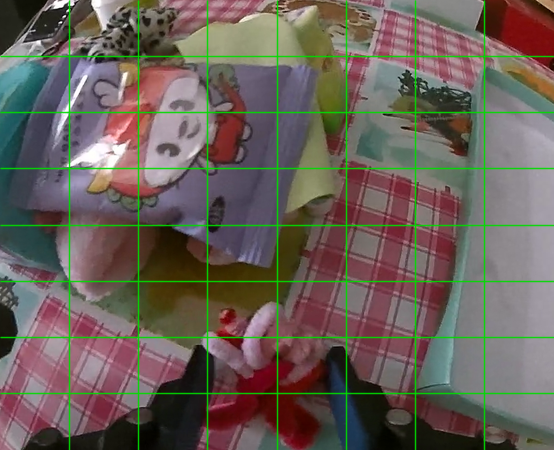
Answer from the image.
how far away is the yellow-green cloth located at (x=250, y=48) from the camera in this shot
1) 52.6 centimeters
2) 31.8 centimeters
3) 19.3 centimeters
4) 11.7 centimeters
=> 4
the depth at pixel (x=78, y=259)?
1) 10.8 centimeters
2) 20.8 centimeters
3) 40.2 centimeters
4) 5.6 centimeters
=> 1
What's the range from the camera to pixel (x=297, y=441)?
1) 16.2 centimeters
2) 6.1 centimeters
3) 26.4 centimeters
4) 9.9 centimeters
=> 4
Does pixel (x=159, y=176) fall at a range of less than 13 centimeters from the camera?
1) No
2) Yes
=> 2
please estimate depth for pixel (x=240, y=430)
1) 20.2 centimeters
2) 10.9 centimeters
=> 2
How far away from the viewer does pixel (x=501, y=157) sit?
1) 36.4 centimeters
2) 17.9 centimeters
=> 2
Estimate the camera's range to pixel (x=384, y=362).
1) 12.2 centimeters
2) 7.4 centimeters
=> 1
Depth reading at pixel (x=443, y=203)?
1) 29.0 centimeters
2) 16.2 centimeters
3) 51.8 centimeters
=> 2
